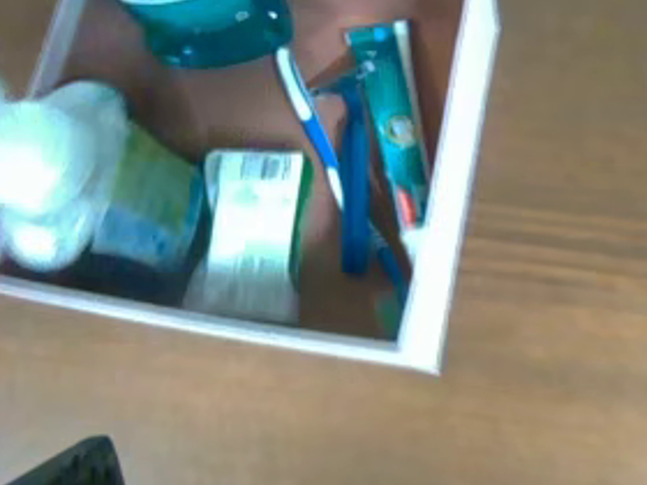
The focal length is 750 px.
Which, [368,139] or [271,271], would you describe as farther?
[368,139]

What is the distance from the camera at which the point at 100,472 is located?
0.306 feet

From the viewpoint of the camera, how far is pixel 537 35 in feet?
1.291

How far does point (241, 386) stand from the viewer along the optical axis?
1.296ft

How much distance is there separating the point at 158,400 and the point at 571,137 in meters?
0.253

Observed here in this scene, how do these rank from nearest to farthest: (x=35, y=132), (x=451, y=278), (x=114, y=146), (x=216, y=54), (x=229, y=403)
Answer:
(x=35, y=132)
(x=114, y=146)
(x=451, y=278)
(x=229, y=403)
(x=216, y=54)

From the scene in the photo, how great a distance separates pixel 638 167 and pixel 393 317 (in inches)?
5.75

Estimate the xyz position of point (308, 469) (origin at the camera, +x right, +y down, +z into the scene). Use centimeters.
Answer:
(-0.6, 11.0, 37.5)

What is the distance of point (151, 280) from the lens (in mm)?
388

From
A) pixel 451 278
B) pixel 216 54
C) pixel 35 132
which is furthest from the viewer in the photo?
pixel 216 54

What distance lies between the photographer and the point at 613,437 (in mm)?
337

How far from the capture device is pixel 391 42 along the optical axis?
16.10 inches

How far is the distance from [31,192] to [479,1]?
0.660ft

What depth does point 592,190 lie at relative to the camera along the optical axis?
366mm

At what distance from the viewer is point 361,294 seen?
38.6 centimetres

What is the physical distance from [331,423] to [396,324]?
0.058 metres

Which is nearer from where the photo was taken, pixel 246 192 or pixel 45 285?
pixel 45 285

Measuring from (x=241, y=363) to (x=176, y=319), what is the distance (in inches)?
3.63

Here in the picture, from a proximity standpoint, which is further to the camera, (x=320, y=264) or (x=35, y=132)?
(x=320, y=264)

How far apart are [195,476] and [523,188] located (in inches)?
8.62

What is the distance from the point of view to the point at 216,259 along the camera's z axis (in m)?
0.379

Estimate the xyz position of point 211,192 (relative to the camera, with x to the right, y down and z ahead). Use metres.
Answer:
(-0.055, -0.026, 0.393)

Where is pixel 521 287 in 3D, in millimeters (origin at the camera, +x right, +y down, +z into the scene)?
(99, 22, 365)
